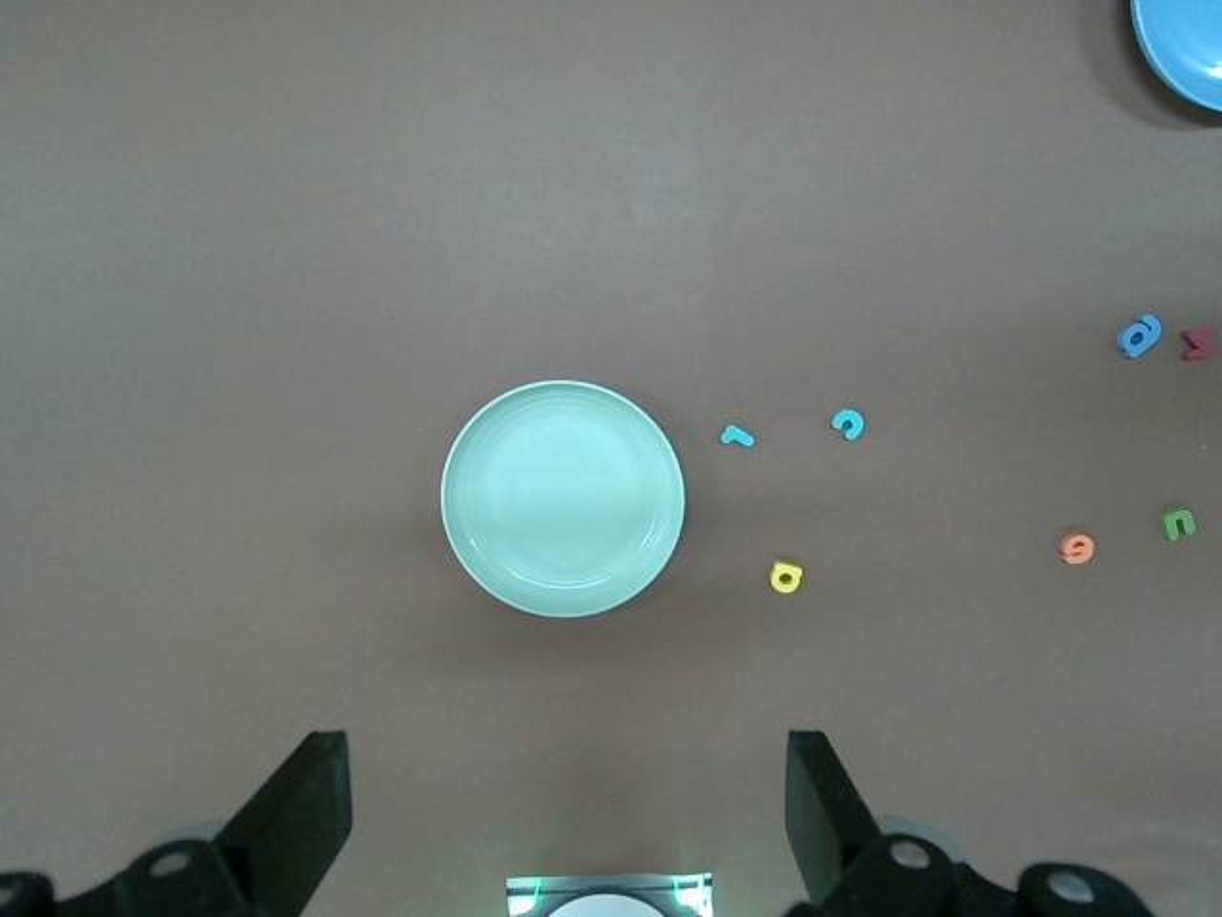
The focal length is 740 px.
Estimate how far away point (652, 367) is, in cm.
60.8
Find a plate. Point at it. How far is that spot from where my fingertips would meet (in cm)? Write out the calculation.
Where the fingertips would meet: at (570, 746), depth ≈ 16.4 cm
Plate: at (562, 478), depth ≈ 62.1 cm
Forward = object depth - fingertip depth = 62.1 - 16.4 = 45.7 cm
Right of the fingertips ≈ -3.5 cm
Down from the fingertips ≈ -5.2 cm
Total distance = sqrt(forward^2 + right^2 + down^2) = sqrt(45.7^2 + (-3.5)^2 + (-5.2)^2) = 46.1 cm
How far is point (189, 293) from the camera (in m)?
0.59
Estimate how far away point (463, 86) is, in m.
0.57
